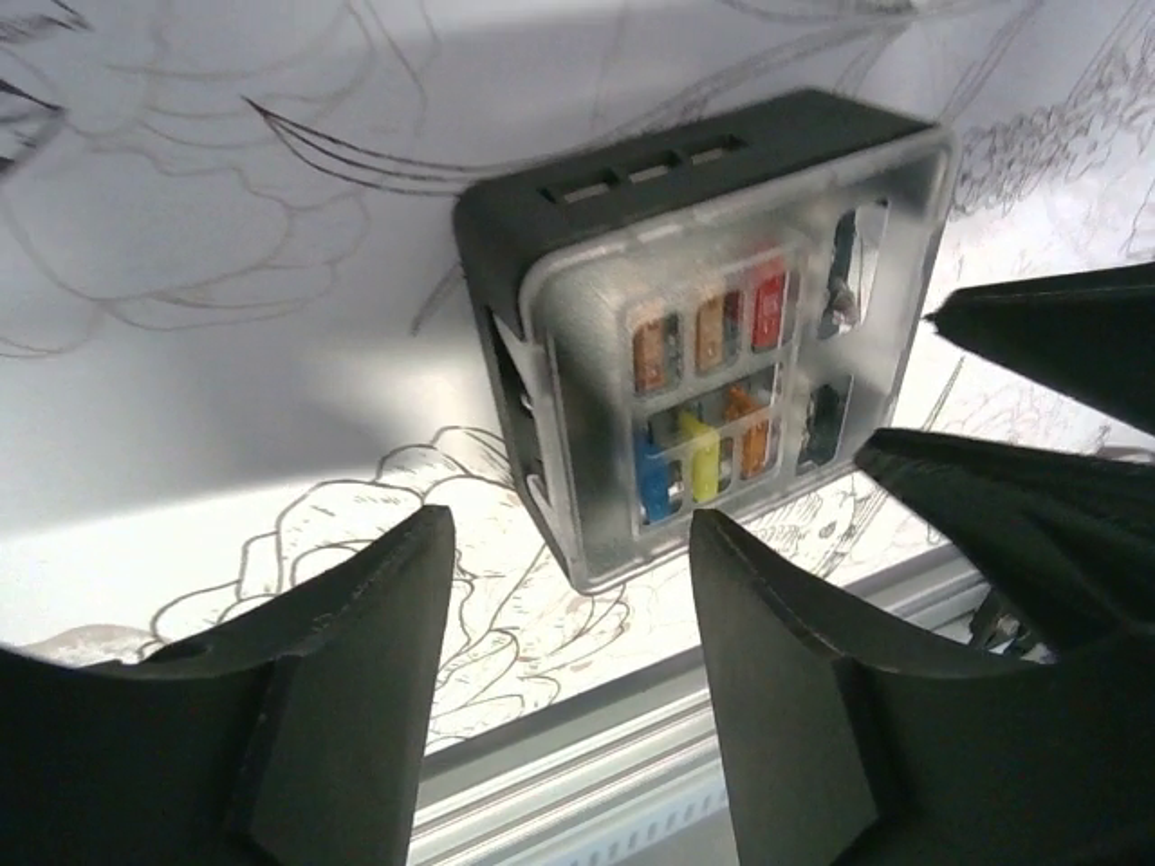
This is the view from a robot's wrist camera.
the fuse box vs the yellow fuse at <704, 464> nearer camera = fuse box
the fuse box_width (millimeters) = 95
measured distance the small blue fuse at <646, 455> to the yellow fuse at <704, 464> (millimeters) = 17
